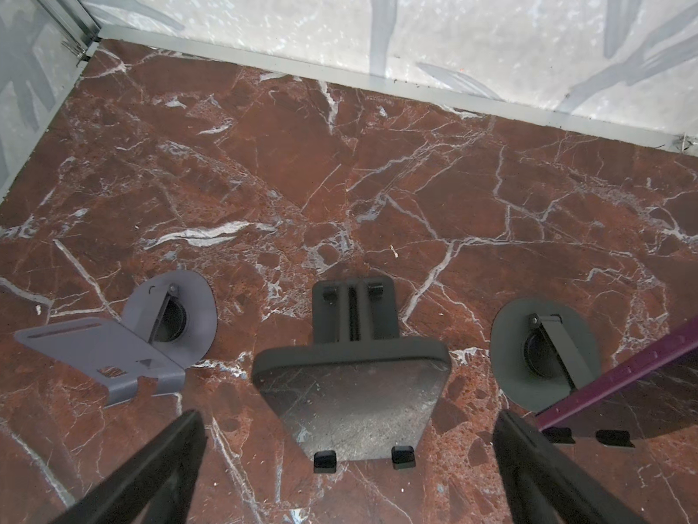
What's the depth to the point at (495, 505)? 0.209 meters.
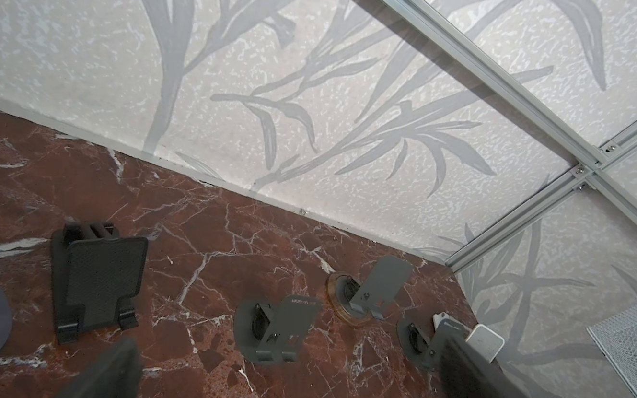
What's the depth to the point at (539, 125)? 0.607 meters.
